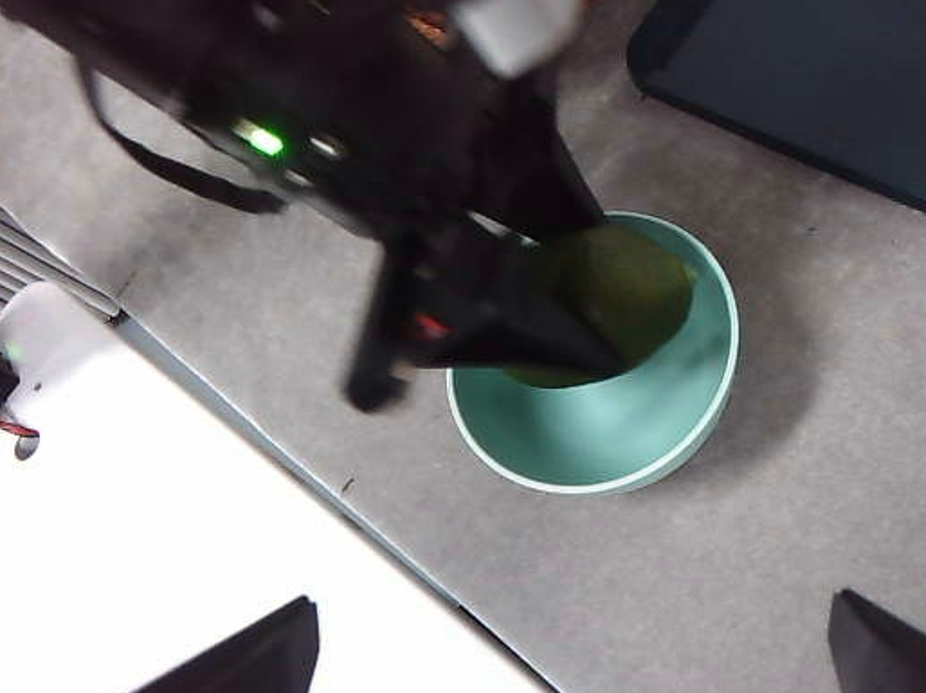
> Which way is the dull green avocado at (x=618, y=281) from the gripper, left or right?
right
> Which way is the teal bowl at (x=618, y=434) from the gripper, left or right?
right
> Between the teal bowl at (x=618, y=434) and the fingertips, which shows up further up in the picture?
the teal bowl at (x=618, y=434)
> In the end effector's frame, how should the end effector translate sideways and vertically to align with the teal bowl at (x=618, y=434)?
right 2 cm, down 6 cm
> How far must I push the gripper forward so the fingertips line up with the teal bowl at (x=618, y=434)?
22 cm
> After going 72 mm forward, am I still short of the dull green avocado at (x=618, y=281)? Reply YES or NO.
YES
